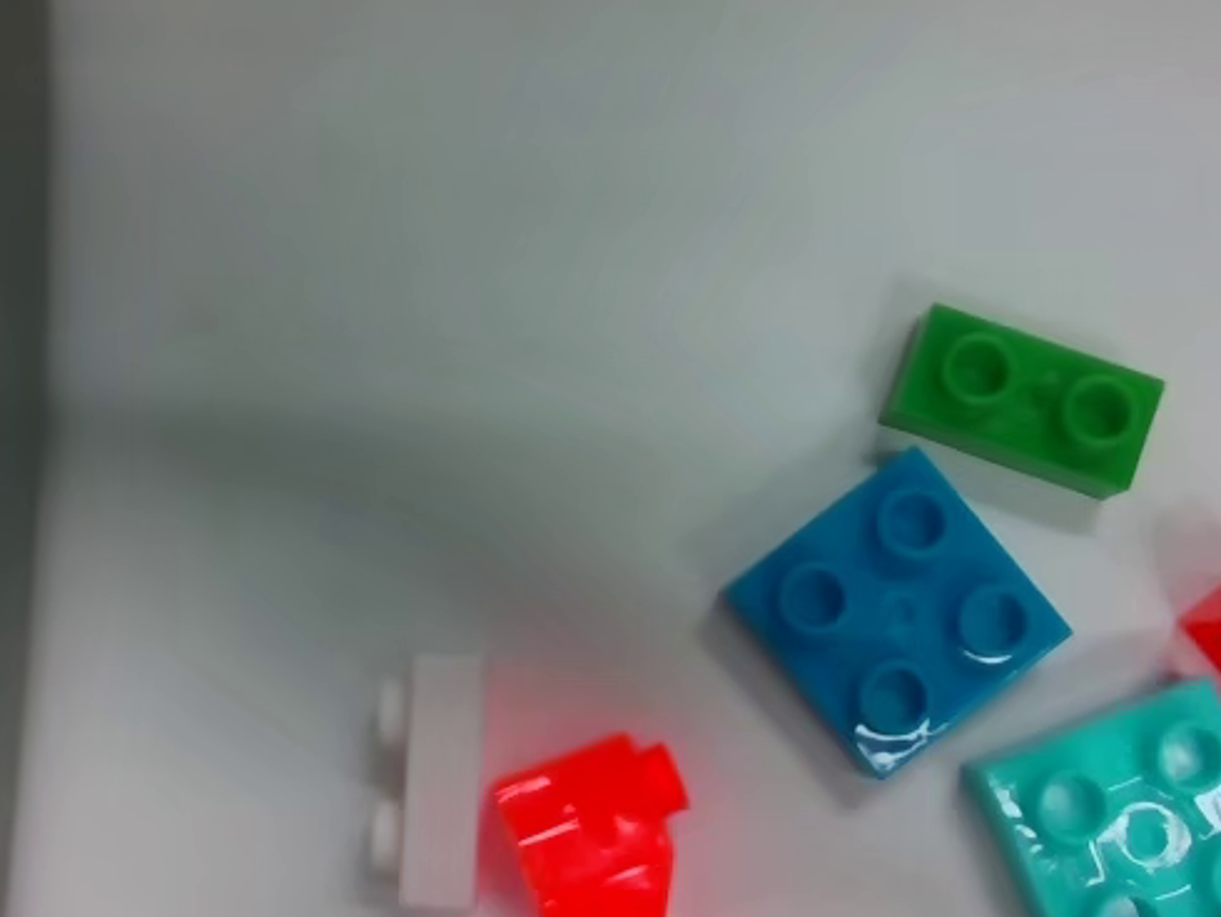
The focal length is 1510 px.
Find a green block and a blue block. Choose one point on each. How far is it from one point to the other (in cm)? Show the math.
Green block: pixel (1062, 414), depth ≈ 19.3 cm
Blue block: pixel (895, 611), depth ≈ 19.3 cm
Difference across the image ≈ 3.2 cm
Depth difference = 19.3 - 19.3 = 0.0 cm
Straight-line distance = √(difference across the image² + depth difference²) = √(3.2² + 0.0²) = 3.2 cm
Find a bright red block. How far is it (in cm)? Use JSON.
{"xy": [586, 813], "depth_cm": 18.8}
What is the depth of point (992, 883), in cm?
19.7
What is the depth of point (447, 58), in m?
0.216
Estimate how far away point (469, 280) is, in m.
0.212
